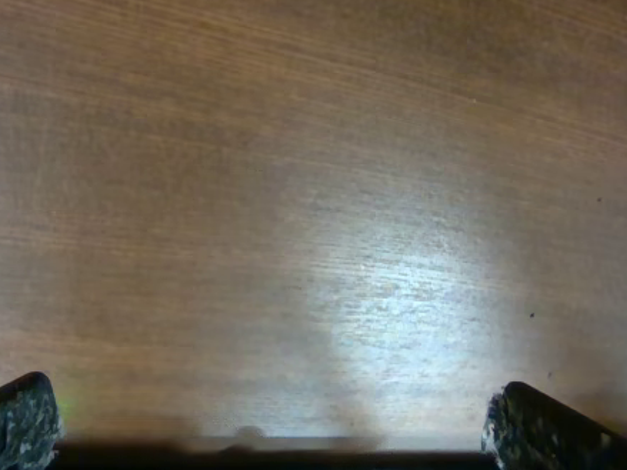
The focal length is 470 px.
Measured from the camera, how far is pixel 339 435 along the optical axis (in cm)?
31.8

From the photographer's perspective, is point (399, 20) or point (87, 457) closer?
point (399, 20)

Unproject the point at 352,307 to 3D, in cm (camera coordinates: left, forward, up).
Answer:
(-2.2, 27.1, -4.2)

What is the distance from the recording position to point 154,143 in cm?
20.2

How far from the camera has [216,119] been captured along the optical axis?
20.4 centimetres

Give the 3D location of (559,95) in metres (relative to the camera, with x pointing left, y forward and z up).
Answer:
(-0.124, 0.242, 0.071)

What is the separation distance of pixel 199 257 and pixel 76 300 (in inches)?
2.57

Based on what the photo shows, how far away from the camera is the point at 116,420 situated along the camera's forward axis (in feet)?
0.872

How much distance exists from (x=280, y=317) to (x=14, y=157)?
0.153 meters

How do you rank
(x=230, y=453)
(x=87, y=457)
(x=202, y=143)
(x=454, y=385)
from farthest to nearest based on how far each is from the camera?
1. (x=454, y=385)
2. (x=230, y=453)
3. (x=87, y=457)
4. (x=202, y=143)

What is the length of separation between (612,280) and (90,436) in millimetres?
344

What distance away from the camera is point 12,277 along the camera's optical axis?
0.211m

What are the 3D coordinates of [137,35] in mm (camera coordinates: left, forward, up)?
(70, 181, 80)

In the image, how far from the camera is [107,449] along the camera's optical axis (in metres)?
0.274

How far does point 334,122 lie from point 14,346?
19.7cm

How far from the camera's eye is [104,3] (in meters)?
0.174

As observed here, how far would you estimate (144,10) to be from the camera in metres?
0.178

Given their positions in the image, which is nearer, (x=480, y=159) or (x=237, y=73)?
(x=237, y=73)

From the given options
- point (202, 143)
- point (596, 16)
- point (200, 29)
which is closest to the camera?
point (200, 29)

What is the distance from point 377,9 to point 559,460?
0.182 m

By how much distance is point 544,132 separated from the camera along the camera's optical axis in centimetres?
24.9

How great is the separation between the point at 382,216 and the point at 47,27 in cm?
17.2

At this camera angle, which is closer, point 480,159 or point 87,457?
point 480,159
